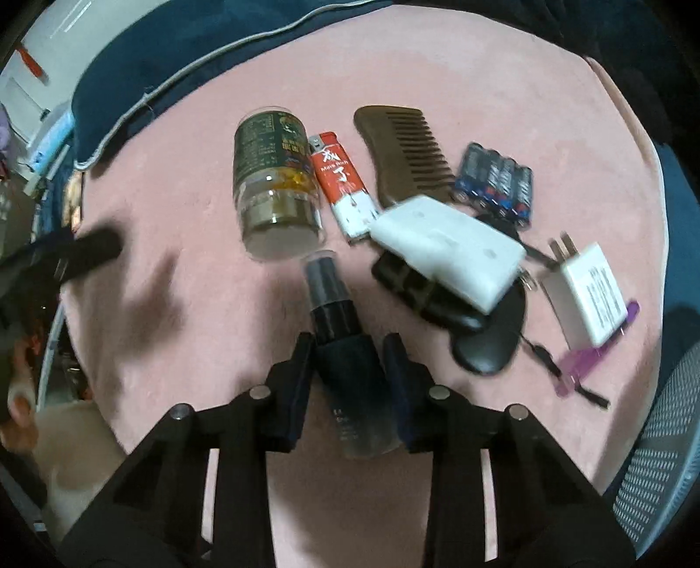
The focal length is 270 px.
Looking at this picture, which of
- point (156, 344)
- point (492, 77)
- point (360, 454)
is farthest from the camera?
point (492, 77)

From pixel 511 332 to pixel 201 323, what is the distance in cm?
15.8

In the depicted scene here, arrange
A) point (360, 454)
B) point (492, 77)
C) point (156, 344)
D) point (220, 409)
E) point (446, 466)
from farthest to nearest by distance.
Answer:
point (492, 77) > point (156, 344) > point (360, 454) > point (220, 409) > point (446, 466)

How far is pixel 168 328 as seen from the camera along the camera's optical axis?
0.132m

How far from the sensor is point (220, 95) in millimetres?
197

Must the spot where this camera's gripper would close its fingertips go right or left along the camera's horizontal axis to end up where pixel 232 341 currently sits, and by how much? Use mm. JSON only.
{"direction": "left", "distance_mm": 61}

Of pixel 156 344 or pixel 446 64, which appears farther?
pixel 446 64

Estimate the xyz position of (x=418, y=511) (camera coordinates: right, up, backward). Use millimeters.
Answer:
(34, -114, -96)

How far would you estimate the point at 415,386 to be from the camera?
0.084 meters

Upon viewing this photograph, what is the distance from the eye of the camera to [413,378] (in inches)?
3.44

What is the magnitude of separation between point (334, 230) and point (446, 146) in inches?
3.68

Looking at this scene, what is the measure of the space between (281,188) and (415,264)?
0.069m

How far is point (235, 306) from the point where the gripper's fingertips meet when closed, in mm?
66

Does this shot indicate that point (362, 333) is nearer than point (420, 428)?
No

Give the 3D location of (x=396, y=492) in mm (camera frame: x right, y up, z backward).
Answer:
(23, -101, -101)

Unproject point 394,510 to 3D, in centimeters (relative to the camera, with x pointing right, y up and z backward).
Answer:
(2.2, -11.3, -9.8)

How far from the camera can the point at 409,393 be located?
81 mm

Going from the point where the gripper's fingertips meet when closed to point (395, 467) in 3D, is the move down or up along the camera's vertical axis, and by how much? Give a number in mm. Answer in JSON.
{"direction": "down", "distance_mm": 50}

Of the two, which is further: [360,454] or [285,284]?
[285,284]

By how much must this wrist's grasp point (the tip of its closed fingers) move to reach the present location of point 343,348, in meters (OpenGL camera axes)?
(-0.004, 0.011, 0.023)

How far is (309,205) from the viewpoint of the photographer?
0.122 m

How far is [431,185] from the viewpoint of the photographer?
5.35 inches

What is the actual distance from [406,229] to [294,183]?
0.185 feet

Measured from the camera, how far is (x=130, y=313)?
13.9 cm

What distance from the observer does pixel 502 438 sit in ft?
0.202
